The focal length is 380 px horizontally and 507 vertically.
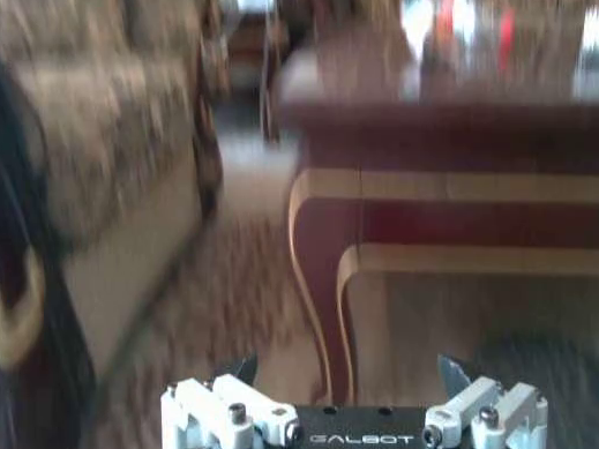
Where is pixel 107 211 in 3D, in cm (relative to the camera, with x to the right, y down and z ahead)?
(-37.0, -1.8, 75.7)

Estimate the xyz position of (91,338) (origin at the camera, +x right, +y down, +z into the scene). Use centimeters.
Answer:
(-41.5, 17.2, 77.7)

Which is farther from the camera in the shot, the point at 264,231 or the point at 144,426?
the point at 264,231

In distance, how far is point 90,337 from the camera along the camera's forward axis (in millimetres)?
770

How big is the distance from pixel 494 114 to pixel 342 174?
205mm

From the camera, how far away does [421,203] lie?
52.5 centimetres

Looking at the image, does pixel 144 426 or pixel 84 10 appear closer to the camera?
pixel 144 426

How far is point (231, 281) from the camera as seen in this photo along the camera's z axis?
46.31 inches

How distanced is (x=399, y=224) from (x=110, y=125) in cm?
58.4

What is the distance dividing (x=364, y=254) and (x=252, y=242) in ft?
2.584

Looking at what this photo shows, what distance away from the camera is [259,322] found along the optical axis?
103.1 centimetres

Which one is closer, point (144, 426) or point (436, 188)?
point (436, 188)

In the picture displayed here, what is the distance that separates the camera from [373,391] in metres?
0.830

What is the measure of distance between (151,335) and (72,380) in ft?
1.005

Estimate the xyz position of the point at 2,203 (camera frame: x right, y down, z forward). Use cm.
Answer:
(-42.9, -2.2, 57.8)

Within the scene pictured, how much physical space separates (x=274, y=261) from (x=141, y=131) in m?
0.520

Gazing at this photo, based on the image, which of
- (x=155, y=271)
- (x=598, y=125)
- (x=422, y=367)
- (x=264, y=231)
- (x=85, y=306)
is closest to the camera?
(x=598, y=125)

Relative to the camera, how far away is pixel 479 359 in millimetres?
863

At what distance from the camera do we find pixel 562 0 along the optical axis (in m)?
1.897

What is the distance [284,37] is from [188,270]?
940 millimetres

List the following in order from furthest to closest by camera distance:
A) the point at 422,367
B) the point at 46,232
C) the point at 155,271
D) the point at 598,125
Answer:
the point at 155,271, the point at 422,367, the point at 46,232, the point at 598,125

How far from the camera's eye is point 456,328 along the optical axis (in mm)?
949

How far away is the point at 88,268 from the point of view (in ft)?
2.522
